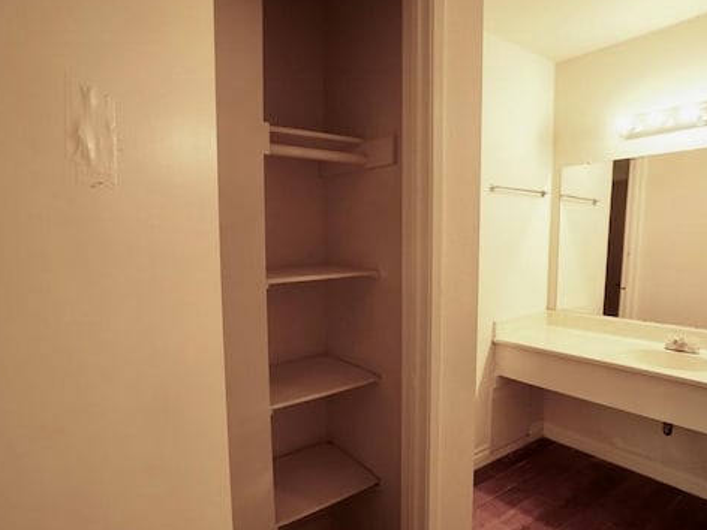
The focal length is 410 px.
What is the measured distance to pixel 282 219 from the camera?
68.6 inches

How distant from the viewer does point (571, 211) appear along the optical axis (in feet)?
8.48

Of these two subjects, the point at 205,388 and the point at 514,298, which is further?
the point at 514,298

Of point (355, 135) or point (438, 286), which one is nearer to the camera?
point (438, 286)

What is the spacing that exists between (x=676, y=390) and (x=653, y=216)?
3.42 ft

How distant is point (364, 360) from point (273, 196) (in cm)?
77

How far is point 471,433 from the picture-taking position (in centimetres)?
130

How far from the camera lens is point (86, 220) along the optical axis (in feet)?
1.70

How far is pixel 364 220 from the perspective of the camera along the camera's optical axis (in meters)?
1.61

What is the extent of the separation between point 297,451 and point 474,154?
145cm

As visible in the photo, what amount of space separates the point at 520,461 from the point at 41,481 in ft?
8.64

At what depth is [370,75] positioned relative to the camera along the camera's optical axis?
1.57 metres

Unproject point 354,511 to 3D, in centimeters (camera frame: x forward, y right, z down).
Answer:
(174, 1, 108)

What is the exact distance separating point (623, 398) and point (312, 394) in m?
1.50

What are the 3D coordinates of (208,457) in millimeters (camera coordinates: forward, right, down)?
(623, -218, 293)

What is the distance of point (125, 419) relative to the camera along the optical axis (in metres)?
0.55

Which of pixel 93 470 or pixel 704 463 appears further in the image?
pixel 704 463

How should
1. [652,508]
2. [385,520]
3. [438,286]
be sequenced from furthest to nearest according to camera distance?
1. [652,508]
2. [385,520]
3. [438,286]

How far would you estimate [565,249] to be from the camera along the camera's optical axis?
102 inches

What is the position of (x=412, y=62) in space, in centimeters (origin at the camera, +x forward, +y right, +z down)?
(115, 17, -56)

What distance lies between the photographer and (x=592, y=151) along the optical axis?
8.04 feet

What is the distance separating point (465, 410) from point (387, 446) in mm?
439

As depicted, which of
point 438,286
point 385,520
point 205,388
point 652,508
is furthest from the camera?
point 652,508
